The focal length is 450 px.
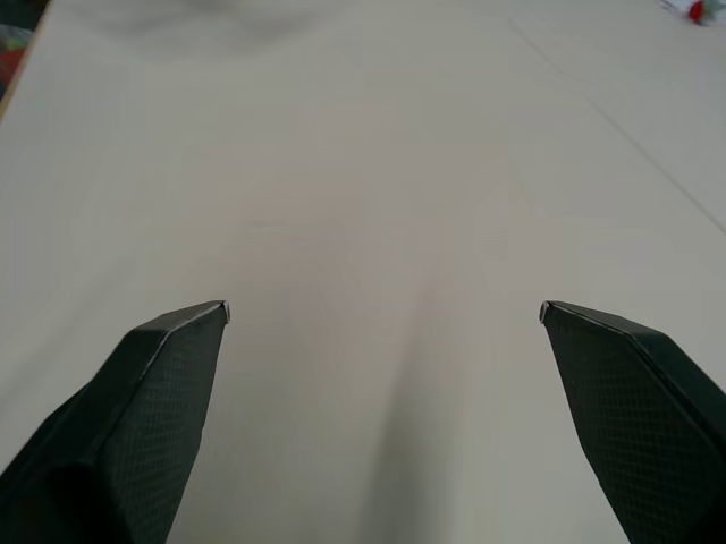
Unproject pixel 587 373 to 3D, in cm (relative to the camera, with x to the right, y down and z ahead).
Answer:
(4.1, 2.0, 8.2)

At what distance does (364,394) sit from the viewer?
0.143 metres

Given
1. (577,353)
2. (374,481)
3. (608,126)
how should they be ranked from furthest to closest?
(608,126), (374,481), (577,353)

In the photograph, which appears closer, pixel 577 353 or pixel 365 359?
pixel 577 353

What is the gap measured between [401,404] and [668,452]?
0.297 ft

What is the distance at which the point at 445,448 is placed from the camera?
0.446 ft

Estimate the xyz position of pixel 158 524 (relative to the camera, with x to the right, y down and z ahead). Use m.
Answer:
(-0.030, 0.037, 0.064)

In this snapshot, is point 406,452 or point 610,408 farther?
point 406,452

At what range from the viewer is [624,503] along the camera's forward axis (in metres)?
0.070

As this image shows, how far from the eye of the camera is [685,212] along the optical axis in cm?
25.3

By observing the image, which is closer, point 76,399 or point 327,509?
point 76,399

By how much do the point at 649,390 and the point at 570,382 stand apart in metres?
0.025

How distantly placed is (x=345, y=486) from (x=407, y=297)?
0.073 meters

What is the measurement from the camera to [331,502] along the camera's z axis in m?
0.117

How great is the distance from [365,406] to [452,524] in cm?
4.1

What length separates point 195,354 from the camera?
0.271ft

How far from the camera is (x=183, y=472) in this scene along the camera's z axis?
74 mm

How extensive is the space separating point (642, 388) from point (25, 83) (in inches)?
11.54

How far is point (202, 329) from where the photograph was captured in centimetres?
8.7

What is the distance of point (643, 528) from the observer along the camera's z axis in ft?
0.213

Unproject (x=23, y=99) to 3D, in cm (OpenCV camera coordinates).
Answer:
(-17.0, -8.4, 21.9)

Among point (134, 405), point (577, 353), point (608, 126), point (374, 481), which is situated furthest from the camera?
point (608, 126)

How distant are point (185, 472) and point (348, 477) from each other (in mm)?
61
